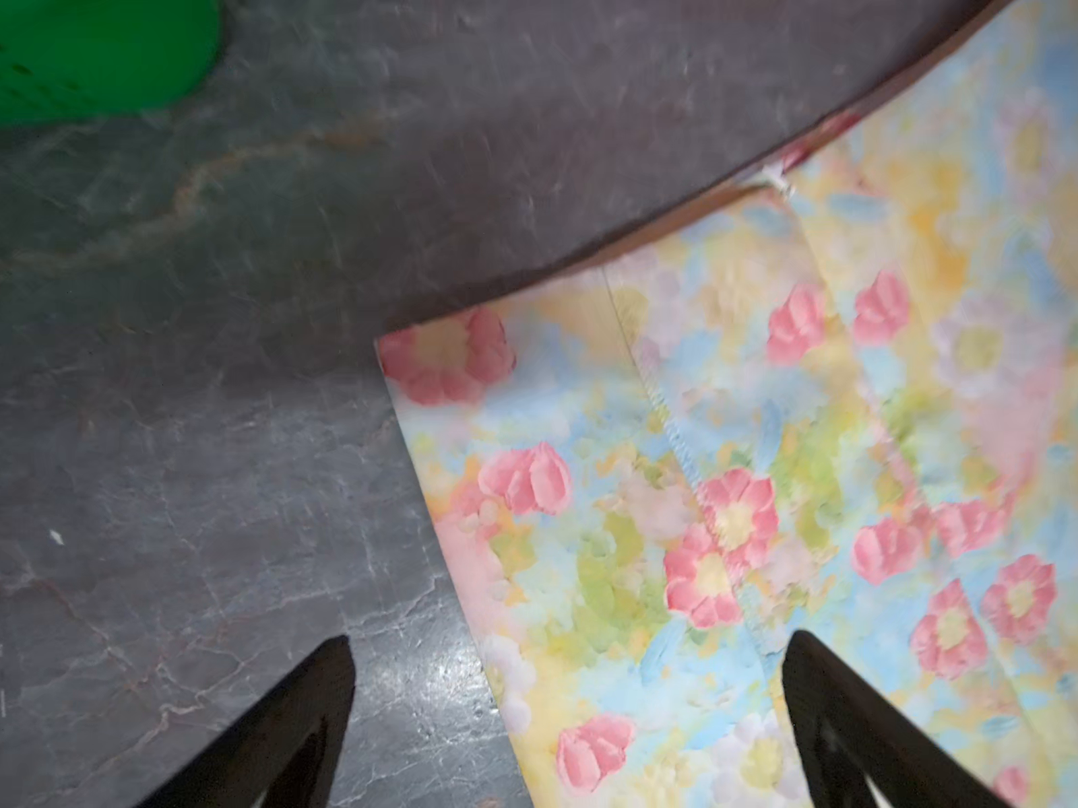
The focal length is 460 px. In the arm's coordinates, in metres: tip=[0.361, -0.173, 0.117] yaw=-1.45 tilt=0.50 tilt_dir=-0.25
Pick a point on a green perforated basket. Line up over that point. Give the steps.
Green perforated basket: at (143, 54)
Spot straight below the gripper: (519, 535)
Offset right in the image ≈ -0.115 m
Offset up in the image ≈ 0.149 m
Image right, in the arm's axes = (cos(yaw), sin(yaw)) = (cos(-1.45), sin(-1.45)) = (0.121, -0.993)
Image up, in the arm's axes = (-sin(yaw), cos(yaw)) = (0.993, 0.121)
Move = offset right × image right + offset up × image up = -0.115 × (0.121, -0.993) + 0.149 × (0.993, 0.121) = (0.134, 0.132) m
Goal = tip + move = (0.361, -0.173) + (0.134, 0.132) = (0.495, -0.041) m
Length of the move = √(0.134² + 0.132²) = 0.188 m
Lined up to begin with (within 0.02 m)? 0.188 ≥ 0.02, so no
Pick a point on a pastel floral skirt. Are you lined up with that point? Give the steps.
Pastel floral skirt: at (862, 416)
Spot straight below the gripper: (519, 535)
Offset right in the image ≈ 0.159 m
Offset up in the image ≈ 0.043 m
Image right, in the arm's axes = (cos(yaw), sin(yaw)) = (cos(-1.45), sin(-1.45)) = (0.121, -0.993)
Image up, in the arm's axes = (-sin(yaw), cos(yaw)) = (0.993, 0.121)
Move = offset right × image right + offset up × image up = 0.159 × (0.121, -0.993) + 0.043 × (0.993, 0.121) = (0.062, -0.153) m
Goal = tip + move = (0.361, -0.173) + (0.062, -0.153) = (0.423, -0.326) m
Length of the move = √(0.062² + (-0.153)²) = 0.165 m
Lined up (within 0.02 m)? 0.165 ≥ 0.02, so no
